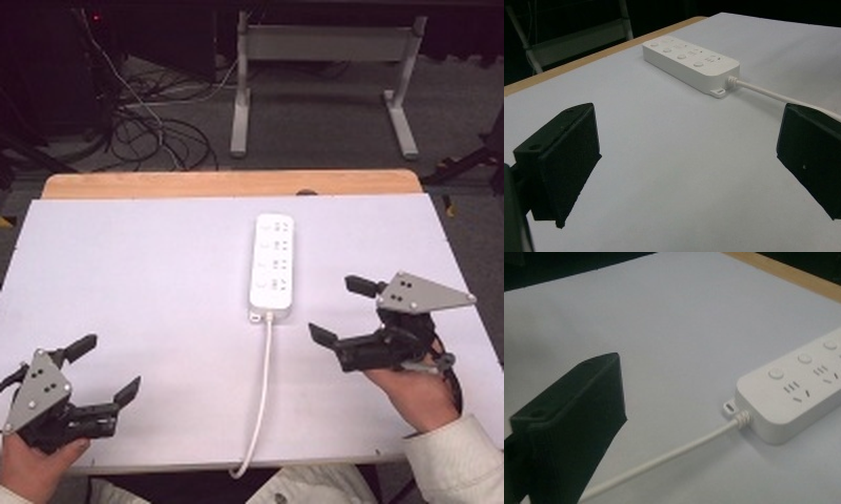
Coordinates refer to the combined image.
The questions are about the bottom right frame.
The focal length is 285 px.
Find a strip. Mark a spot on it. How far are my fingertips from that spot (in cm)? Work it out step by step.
Where the fingertips would meet: pixel (737, 363), depth ~ 11.2 cm
Strip: pixel (819, 380), depth ~ 28.1 cm
Ahead = object depth - fingertip depth = 28.1 - 11.2 = 16.9 cm
Right of the fingertips ~ 9.5 cm
Down from the fingertips ~ 2.7 cm
Straight-line distance = sqrt(ahead**2 + right**2 + down**2) = sqrt(16.9**2 + 9.5**2 + 2.7**2) = 19.6 cm
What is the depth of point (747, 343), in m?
0.377
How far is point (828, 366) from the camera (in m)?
0.297
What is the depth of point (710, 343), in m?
0.376
